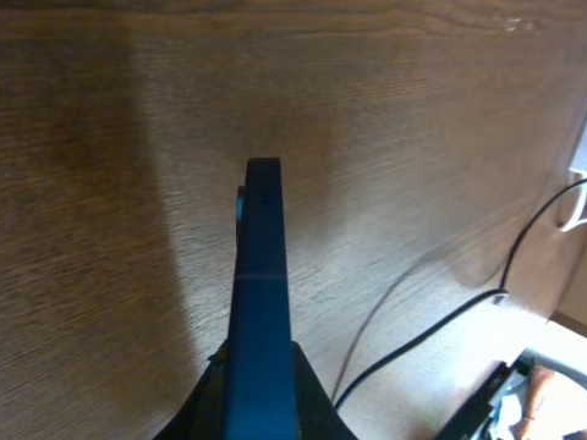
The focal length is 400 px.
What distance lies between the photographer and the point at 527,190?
377 millimetres

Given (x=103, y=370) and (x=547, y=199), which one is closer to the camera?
(x=103, y=370)

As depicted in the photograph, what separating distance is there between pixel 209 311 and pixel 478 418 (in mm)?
555

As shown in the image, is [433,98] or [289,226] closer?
[289,226]

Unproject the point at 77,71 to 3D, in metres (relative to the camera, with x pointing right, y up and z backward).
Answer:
(-0.050, 0.034, -0.089)

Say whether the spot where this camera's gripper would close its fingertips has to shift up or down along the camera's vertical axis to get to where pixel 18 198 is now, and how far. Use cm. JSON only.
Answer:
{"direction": "up", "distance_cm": 3.9}

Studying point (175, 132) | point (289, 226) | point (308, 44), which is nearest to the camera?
point (175, 132)

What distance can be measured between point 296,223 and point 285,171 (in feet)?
0.08

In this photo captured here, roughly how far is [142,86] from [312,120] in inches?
2.61

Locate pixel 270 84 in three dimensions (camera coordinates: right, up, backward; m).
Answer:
(-0.008, 0.044, -0.129)

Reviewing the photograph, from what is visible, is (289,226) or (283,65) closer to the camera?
(283,65)

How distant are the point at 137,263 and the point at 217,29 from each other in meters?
0.07

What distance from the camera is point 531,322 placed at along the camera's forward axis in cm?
69.6

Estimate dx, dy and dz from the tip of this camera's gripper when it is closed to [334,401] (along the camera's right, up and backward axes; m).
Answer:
(0.032, -0.081, -0.158)

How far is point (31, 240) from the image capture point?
0.09m

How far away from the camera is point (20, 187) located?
0.09 metres

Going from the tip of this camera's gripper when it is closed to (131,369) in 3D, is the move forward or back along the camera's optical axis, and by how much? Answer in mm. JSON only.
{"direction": "forward", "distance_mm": 36}

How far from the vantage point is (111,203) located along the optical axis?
10.6 cm

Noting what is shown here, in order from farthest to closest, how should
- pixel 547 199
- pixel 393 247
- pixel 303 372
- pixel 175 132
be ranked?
pixel 547 199 > pixel 393 247 > pixel 175 132 > pixel 303 372

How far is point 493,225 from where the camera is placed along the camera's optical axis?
1.130 feet

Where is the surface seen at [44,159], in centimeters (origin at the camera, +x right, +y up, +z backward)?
(-5.9, 1.4, -9.0)

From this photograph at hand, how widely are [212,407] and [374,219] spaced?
0.512 feet

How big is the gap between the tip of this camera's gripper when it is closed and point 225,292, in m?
0.06

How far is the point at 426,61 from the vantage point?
0.19 meters

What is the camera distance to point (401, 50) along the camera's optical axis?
171 mm

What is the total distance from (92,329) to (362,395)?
21.9 cm

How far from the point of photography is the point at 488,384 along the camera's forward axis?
610 mm
